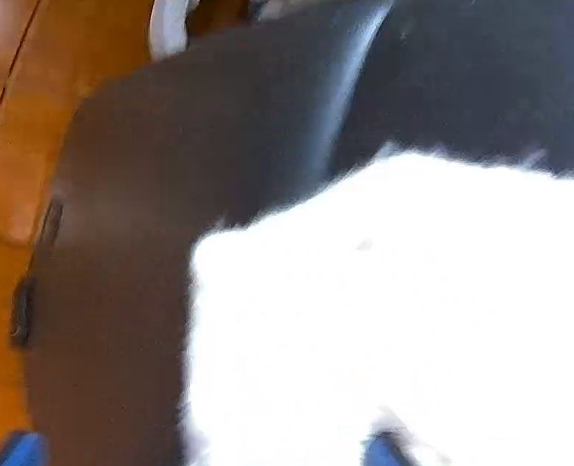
[request] What's nearer the camera in this picture, the spot at pixel (468,64) or the spot at pixel (353,109)?
(A) the spot at pixel (468,64)
(B) the spot at pixel (353,109)
[reply] A
[request] If I'm looking through this camera, how far away is the spot at pixel (258,28)?
(A) 295 mm
(B) 492 mm
(C) 821 mm
[reply] A
[request] I'm checking: the spot at pixel (244,84) further than 200 mm from the camera?
(A) Yes
(B) No
[reply] A
[request] I'd like the distance from the camera to the spot at pixel (181,193).
(A) 152 mm
(B) 313 mm
[reply] B
[request] Need depth of the spot at pixel (228,78) from the camera.
(A) 303 mm
(B) 86 mm
(C) 161 mm
[reply] A
[request] I'd like the distance from the camera to the spot at pixel (181,17).
(A) 1130 mm
(B) 601 mm
[reply] B
